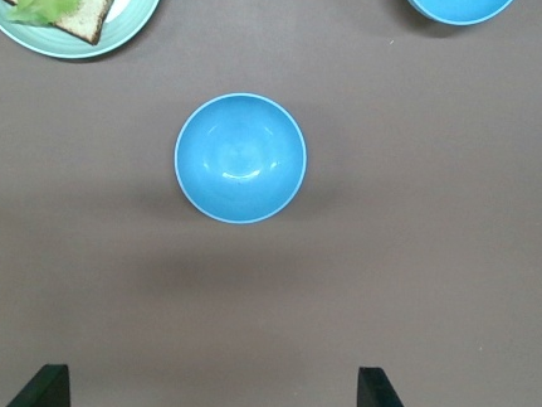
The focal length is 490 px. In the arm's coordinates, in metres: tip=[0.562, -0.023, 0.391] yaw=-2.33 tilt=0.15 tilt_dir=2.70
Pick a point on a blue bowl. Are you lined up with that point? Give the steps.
Blue bowl: pixel (240, 150)
Spot straight below the gripper: (220, 170)
Gap right in the picture ≈ 0.023 m
Gap up in the picture ≈ 0.022 m
Picture right, in the arm's axes = (cos(yaw), sin(yaw)) = (cos(-2.33), sin(-2.33)) = (-0.688, -0.725)
Picture up, in the arm's axes = (-sin(yaw), cos(yaw)) = (0.725, -0.688)
Move = gap right × picture right + gap up × picture up = 0.023 × (-0.688, -0.725) + 0.022 × (0.725, -0.688) = (0.000, -0.032) m
New position = tip + move = (0.562, -0.023) + (0.000, -0.032) = (0.562, -0.055) m
Length of the move = √(0.000² + (-0.032)²) = 0.032 m
Lined up (within 0.02 m)? 0.032 ≥ 0.02, so no
